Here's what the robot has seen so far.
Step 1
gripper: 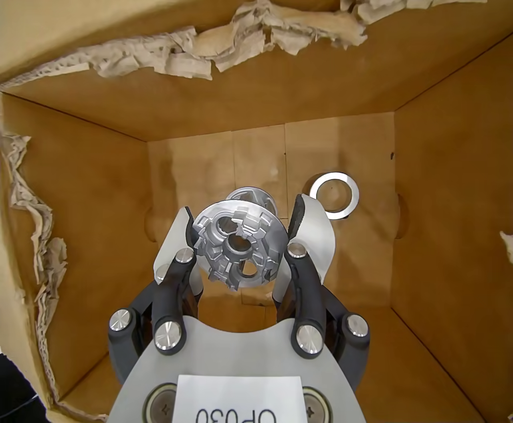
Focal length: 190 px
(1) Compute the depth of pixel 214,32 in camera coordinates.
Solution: Roughly 84 millimetres.
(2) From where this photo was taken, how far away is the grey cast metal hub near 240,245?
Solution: Roughly 115 millimetres.
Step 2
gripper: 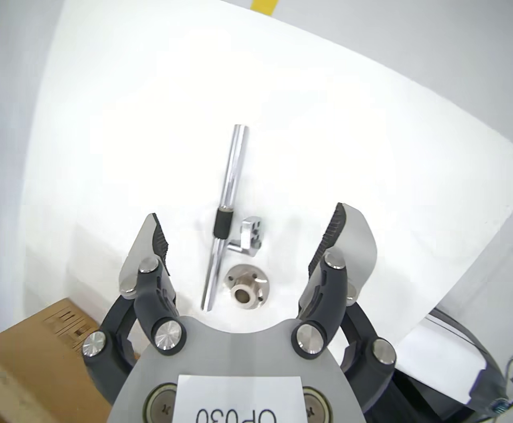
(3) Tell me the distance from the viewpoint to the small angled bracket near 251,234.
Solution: Roughly 193 millimetres.
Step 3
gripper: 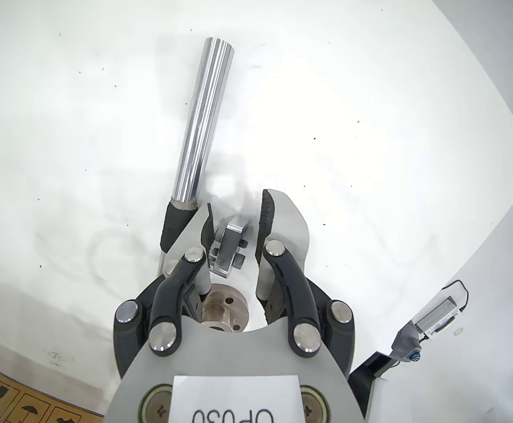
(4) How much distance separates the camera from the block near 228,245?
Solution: Roughly 113 millimetres.
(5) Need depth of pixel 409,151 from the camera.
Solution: Roughly 123 millimetres.
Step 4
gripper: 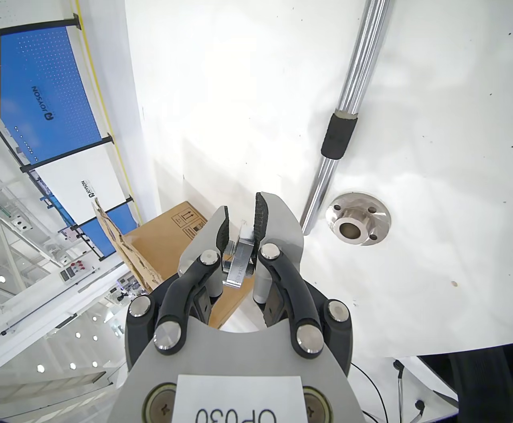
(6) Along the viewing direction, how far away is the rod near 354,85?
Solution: Roughly 121 millimetres.
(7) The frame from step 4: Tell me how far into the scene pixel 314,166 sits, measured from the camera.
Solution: Roughly 186 millimetres.
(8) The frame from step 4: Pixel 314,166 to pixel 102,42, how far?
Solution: Roughly 2380 millimetres.
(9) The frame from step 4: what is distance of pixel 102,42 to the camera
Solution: Roughly 1572 millimetres.
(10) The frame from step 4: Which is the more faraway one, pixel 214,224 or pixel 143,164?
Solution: Pixel 143,164.
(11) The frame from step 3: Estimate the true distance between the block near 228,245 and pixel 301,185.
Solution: Roughly 62 millimetres.
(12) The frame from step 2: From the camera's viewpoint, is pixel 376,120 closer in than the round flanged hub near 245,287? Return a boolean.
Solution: True
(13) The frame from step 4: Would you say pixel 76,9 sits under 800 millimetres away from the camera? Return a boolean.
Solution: False
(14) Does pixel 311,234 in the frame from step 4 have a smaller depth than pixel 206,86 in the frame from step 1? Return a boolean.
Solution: False
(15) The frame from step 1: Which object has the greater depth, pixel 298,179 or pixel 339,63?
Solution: Pixel 298,179.
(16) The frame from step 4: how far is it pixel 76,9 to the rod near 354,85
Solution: Roughly 2845 millimetres.
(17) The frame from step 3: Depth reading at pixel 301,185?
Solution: Roughly 128 millimetres.
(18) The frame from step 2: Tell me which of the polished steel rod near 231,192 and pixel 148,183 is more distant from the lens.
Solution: Pixel 148,183.
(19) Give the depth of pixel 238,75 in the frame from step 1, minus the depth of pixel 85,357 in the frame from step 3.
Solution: -52 millimetres.
